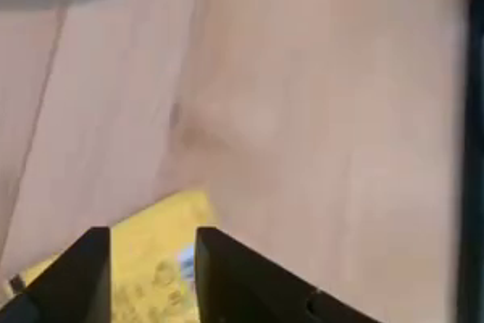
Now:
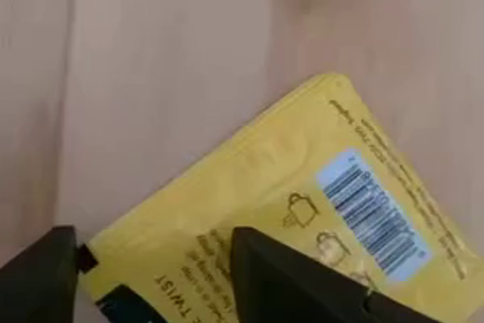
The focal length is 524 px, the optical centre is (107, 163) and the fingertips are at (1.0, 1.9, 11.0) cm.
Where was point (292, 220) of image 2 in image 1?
[158, 280]
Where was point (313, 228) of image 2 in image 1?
[169, 288]
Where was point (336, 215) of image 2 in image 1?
[184, 283]
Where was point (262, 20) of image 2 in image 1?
[160, 145]
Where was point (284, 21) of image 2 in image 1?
[174, 149]
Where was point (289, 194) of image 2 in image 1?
[159, 263]
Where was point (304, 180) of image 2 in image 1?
[169, 255]
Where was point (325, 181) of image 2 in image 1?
[181, 259]
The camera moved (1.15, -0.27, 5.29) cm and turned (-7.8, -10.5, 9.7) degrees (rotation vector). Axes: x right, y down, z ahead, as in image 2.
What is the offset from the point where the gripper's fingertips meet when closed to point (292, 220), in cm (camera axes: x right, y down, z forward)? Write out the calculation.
Match in image 1: (158, 280)
Lens distortion: small
With the camera's turn undone = (158, 280) rotated by (7.8, 10.5, -9.7) degrees = (269, 191)
Disparity in y = 191 - 220 = -29 px
Pixels from centre = 191 - 163 = 28 px
Depth = (focal length * move down - pixels from centre * move ahead) / disparity = (524 * (-0.27) - 28 * 5.29) / (-29) = (-141.48 - 148.12) / (-29) = -289.6 / (-29) = 10.0 cm
Right of the camera = (x - centre x) * depth / focal length = (292 - 107) * 10.0 / 524 = 3.5 cm
Down from the camera = (y - centre y) * depth / focal length = (220 - 163) * 10.0 / 524 = 1.1 cm
Offset = (right, down, depth) - fingertips = (3.5, 1.1, 10.0) - (1.0, 1.9, 11.0) = (2.5, -0.8, -1.0) cm
Between the fingers? maybe
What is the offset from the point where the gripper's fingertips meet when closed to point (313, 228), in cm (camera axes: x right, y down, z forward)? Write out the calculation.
Match in image 1: (169, 288)
Lens distortion: small
With the camera's turn undone = (169, 288) rotated by (7.8, 10.5, -9.7) degrees = (282, 198)
Disparity in x = 282 - 313 = -31 px
Pixels from centre = 282 - 107 = 175 px
Depth = (focal length * move right - pixels from centre * move ahead) / disparity = (524 * 1.15 - 175 * 5.29) / (-31) = (602.6 - 925.75) / (-31) = -323.15 / (-31) = 10.4 cm
Right of the camera = (x - centre x) * depth / focal length = (313 - 107) * 10.4 / 524 = 4.1 cm
Down from the camera = (y - centre y) * depth / focal length = (228 - 163) * 10.4 / 524 = 1.3 cm
Offset = (right, down, depth) - fingertips = (4.1, 1.3, 10.4) - (1.0, 1.9, 11.0) = (3.1, -0.6, -0.6) cm
Between the fingers? maybe
